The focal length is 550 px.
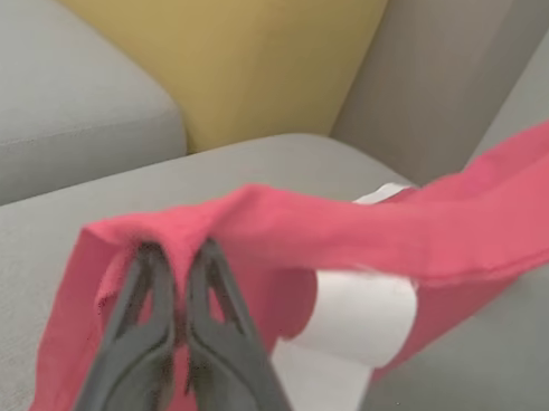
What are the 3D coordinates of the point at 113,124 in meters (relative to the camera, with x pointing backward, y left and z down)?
(-0.779, 0.236, -0.120)

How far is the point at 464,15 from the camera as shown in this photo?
93.8 centimetres

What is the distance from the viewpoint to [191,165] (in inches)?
26.89

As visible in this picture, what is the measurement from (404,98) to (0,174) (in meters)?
0.71

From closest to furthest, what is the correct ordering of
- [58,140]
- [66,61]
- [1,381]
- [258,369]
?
[258,369] → [1,381] → [58,140] → [66,61]

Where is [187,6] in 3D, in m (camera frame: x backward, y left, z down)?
(-0.890, 0.143, -0.330)

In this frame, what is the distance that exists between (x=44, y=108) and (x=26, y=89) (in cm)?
4.5

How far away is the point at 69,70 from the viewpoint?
32.04 inches

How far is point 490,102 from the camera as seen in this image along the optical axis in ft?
3.51

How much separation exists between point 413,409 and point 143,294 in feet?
1.43

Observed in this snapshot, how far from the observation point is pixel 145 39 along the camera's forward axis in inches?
38.41

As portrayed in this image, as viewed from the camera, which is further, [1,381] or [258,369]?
[1,381]

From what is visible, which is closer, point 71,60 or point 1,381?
point 1,381

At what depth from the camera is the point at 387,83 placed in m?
1.05

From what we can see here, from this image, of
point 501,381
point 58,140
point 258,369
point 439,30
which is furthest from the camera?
point 439,30

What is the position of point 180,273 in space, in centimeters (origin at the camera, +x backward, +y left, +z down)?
(-9.3, 1.6, 1.2)

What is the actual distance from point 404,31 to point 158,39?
1.419 ft

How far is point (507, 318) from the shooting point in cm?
62.3

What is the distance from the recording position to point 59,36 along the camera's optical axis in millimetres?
904

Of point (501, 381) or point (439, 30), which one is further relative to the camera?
point (439, 30)

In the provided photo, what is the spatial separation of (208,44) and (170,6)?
0.372 ft

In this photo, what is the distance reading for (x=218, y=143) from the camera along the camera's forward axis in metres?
0.93

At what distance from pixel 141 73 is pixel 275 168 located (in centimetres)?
33.8
